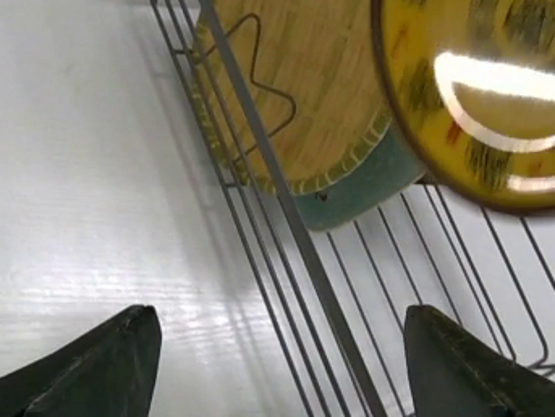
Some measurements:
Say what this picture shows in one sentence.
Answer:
A close view of a dark wire rack on a pale surface, holding a few round, plate-like items, with two black gripper fingers at the bottom of the frame.
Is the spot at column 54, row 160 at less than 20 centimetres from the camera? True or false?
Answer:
False
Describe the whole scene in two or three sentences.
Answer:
A dark metal wire rack stands on a pale, slightly shiny surface. In it are a tan round item with a woven-looking pattern, a greenish-blue item behind it, and a glossy yellow round item with a dark rim and bright reflections. Two black gripper fingers reach in from the bottom corners.
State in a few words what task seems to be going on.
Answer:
Probably handling plates in a wire rack.
